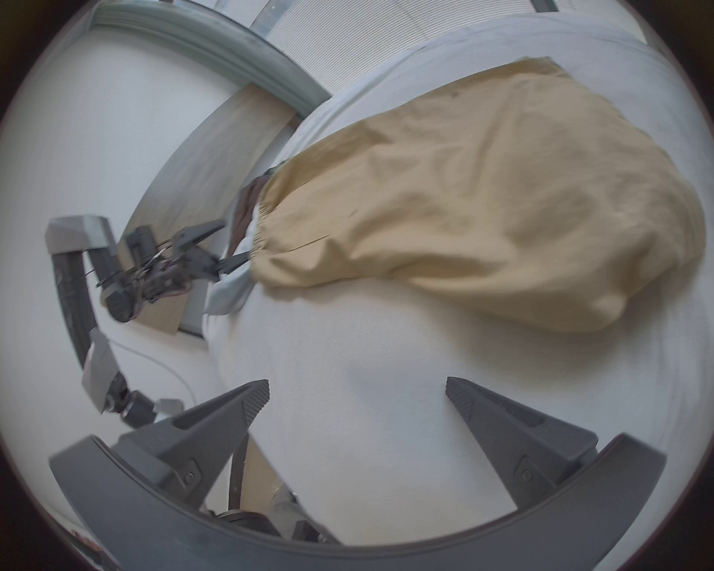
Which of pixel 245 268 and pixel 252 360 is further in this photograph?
pixel 245 268

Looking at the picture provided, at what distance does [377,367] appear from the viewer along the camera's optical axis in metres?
0.125

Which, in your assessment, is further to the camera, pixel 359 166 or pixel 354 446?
pixel 359 166

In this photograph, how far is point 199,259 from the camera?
25.3 centimetres

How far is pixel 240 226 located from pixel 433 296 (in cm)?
51.9

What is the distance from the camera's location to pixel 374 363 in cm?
12.8

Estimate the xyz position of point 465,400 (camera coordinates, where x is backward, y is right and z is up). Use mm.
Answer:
(-70, 48, -50)

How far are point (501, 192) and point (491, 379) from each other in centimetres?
11.8

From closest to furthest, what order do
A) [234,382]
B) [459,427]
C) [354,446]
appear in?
[459,427] → [354,446] → [234,382]

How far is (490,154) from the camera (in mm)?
110

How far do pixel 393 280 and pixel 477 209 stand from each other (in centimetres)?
7.9

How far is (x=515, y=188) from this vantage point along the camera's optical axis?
0.096 m

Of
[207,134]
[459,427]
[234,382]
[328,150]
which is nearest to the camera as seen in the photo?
[459,427]

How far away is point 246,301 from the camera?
0.355 meters

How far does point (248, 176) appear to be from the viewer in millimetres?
882

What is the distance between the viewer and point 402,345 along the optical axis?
0.120 metres

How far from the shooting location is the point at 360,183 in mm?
192

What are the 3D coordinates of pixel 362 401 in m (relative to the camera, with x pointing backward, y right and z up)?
(-0.122, 0.005, -0.080)

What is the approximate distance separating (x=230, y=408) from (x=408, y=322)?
0.355 ft

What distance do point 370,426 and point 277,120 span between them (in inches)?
58.71

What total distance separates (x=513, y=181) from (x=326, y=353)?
196mm

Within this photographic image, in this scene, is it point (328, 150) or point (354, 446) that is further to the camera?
point (328, 150)

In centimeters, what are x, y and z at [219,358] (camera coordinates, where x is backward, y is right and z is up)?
(-39.3, -33.5, -17.6)
